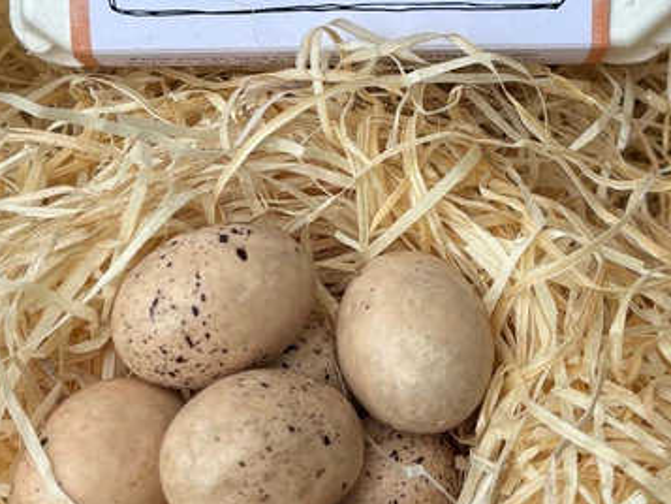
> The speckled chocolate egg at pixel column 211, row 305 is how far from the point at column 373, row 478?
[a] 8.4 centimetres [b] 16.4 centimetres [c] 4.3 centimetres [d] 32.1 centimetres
c
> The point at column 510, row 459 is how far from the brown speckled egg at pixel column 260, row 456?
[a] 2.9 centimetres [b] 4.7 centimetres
b
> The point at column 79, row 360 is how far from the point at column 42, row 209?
2.9 centimetres.
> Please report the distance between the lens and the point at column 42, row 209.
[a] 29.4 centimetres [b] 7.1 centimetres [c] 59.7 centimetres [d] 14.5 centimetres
a
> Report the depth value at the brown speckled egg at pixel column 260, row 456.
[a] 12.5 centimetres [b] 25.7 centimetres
b
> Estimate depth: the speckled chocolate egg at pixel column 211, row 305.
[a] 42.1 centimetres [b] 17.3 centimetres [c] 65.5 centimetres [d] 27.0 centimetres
d
